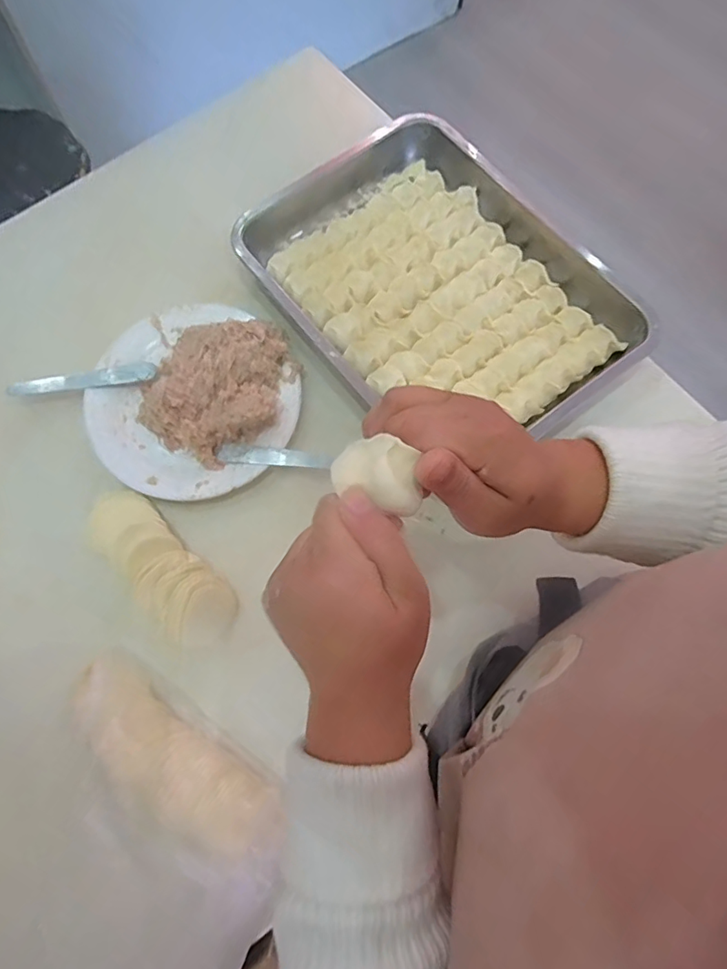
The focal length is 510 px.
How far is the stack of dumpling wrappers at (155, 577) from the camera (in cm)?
48.1
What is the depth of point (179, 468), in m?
0.51
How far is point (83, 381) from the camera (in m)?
0.54
